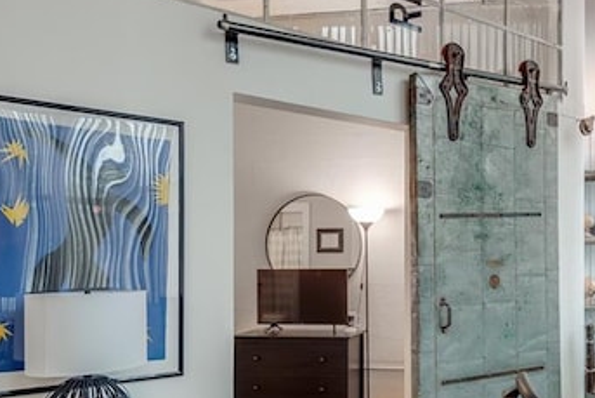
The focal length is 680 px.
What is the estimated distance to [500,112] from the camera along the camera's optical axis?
14.7 feet

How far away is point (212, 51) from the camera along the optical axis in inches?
132

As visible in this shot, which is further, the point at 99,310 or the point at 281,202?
the point at 281,202

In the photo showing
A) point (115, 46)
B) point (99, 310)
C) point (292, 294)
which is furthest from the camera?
point (292, 294)

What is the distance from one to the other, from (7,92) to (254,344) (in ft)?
10.0

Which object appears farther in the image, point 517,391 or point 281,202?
point 281,202

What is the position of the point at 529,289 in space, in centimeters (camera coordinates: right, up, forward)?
(160, -62, 455)

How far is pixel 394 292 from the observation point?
18.8ft

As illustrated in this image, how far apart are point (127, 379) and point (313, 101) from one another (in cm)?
169

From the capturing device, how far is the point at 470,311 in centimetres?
426

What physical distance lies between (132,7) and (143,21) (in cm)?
7

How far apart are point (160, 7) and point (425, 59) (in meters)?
1.72

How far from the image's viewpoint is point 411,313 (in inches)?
160

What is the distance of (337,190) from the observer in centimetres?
588

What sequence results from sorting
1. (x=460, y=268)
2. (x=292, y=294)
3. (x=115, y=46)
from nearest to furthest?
(x=115, y=46) → (x=460, y=268) → (x=292, y=294)

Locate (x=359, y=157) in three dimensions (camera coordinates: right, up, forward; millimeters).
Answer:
(542, 356, 5833)

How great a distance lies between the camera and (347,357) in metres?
5.20

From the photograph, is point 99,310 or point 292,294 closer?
point 99,310

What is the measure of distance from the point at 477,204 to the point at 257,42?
180cm

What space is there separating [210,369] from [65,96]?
54.9 inches

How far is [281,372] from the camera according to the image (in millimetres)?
5308

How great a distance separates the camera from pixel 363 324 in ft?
18.9

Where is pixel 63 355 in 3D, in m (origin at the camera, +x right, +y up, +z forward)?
(-0.85, -0.57, 2.57)
